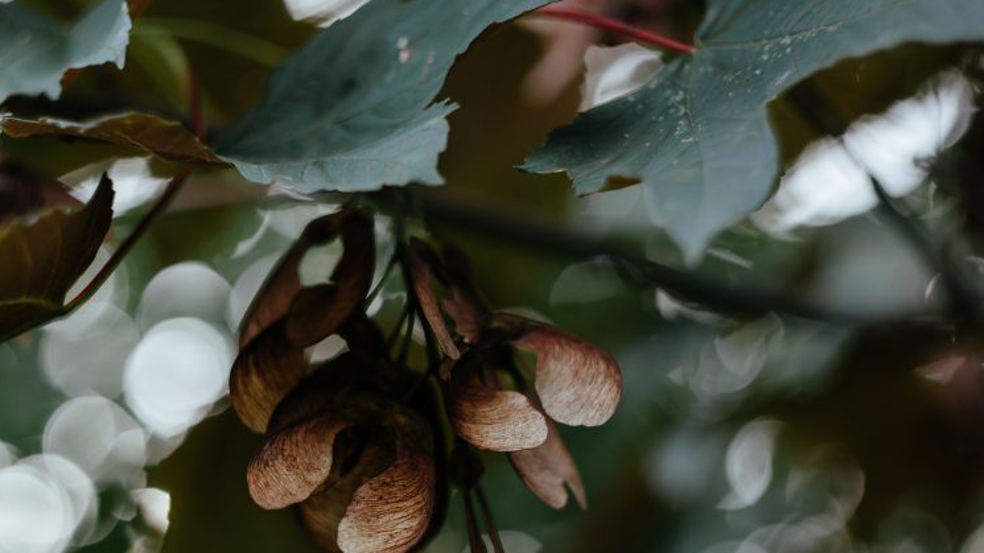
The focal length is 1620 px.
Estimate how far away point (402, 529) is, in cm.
27.8
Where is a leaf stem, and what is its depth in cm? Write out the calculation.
Pixel: (616, 28)
Edge pixels: (542, 7), (694, 49)
Size in the image = √((694 − 542)² + (49 − 7)²) = 158 px
Actual size ≈ 3.2 cm
Depth = focal length × actual size ÷ size in the image = 1620 × 3.2 ÷ 158 = 32.8 cm
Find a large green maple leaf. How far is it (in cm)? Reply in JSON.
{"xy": [379, 86], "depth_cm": 28.8}
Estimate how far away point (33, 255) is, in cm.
27.5
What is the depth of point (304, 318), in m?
0.30
